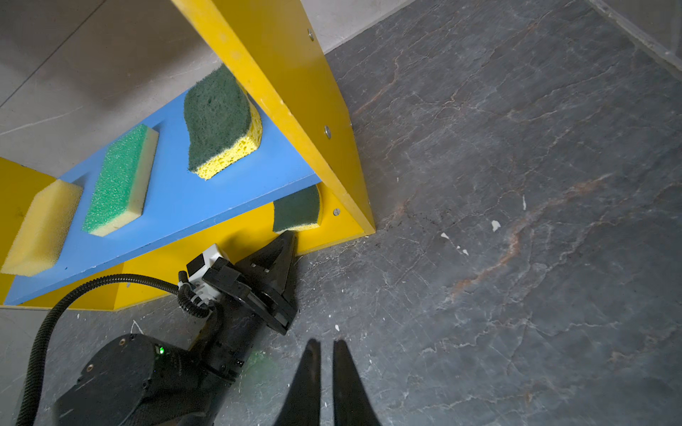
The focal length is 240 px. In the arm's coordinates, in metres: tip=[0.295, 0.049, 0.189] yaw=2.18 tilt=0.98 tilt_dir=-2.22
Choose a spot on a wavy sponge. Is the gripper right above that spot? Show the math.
Wavy sponge: pixel (221, 114)
Spot straight below the gripper: (396, 340)
Gap right in the image ≈ -0.105 m
Gap up in the image ≈ 0.172 m
Image right, in the arm's axes = (cos(yaw), sin(yaw)) = (cos(2.18), sin(2.18)) = (-0.572, 0.820)
Image up, in the arm's axes = (-sin(yaw), cos(yaw)) = (-0.820, -0.572)
Move = gap right × image right + gap up × image up = -0.105 × (-0.572, 0.820) + 0.172 × (-0.820, -0.572) = (-0.081, -0.184) m
Target = tip + move = (0.295, 0.049) + (-0.081, -0.184) = (0.214, -0.135) m
Distance to move = √((-0.081)² + (-0.184)²) = 0.201 m
Lined up (within 0.02 m)? 0.201 ≥ 0.02, so no
